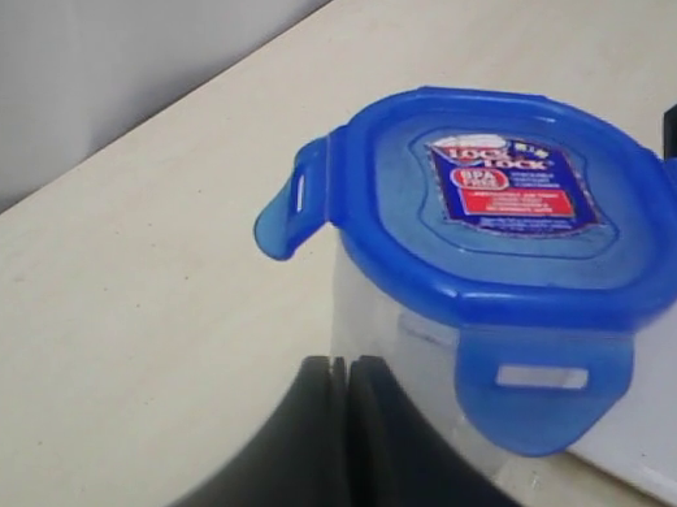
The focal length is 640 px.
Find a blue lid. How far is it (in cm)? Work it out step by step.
Pixel: (506, 213)
Edge pixels: (367, 108), (635, 330)
Apparent size = √((635 - 367)² + (330 - 108)²) = 348 px
Actual size ≈ 8.7 cm
Distance from the camera = focal length × actual size / apparent size = 640 × 8.7 / 348 = 16.0 cm
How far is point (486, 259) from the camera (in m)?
0.137
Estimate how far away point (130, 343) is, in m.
0.319
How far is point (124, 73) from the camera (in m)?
0.416
